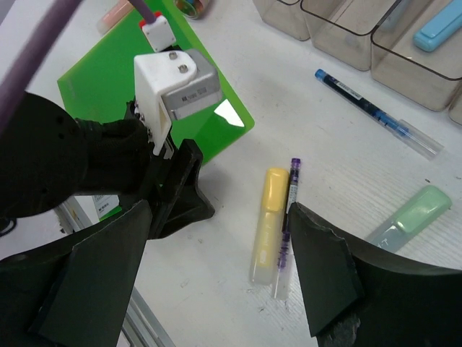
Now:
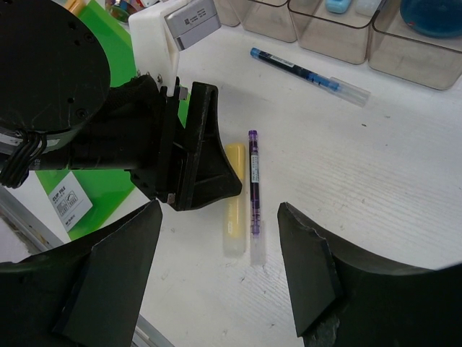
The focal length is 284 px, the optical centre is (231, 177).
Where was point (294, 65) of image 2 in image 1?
[362, 98]
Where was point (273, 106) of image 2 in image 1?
[329, 137]
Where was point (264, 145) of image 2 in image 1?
[310, 177]
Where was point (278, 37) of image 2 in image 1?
[349, 62]
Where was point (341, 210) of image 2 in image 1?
hidden
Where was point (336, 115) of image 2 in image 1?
[398, 162]
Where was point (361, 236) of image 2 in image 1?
hidden
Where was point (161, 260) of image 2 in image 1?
[183, 268]
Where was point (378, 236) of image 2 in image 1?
hidden
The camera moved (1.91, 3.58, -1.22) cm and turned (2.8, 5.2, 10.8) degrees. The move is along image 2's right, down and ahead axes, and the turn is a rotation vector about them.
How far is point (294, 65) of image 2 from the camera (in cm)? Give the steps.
Same point in image 1: (362, 98)
Lens distortion: small
Without the rotation = (362, 98) rotated by (-2.8, -5.2, -10.8) degrees = (316, 96)
Disparity in y = 96 − 65 = 31 px
Pixels from centre = 96 − 177 = -81 px
Depth = (focal length × move down − pixels from centre × move ahead) / disparity = (284 × 3.58 − (-81) × (-1.22)) / 31 = (1016.72 − 98.82) / 31 = 917.9 / 31 = 29.6 cm
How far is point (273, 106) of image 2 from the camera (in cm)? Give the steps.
Same point in image 1: (329, 137)
Lens distortion: small
Without the rotation = (329, 137) rotated by (-2.8, -5.2, -10.8) degrees = (293, 137)
Disparity in y = 137 − 106 = 31 px
Pixels from centre = 137 − 177 = -40 px
Depth = (focal length × move down − pixels from centre × move ahead) / disparity = (284 × 3.58 − (-40) × (-1.22)) / 31 = (1016.72 − 48.8) / 31 = 967.92 / 31 = 31.2 cm
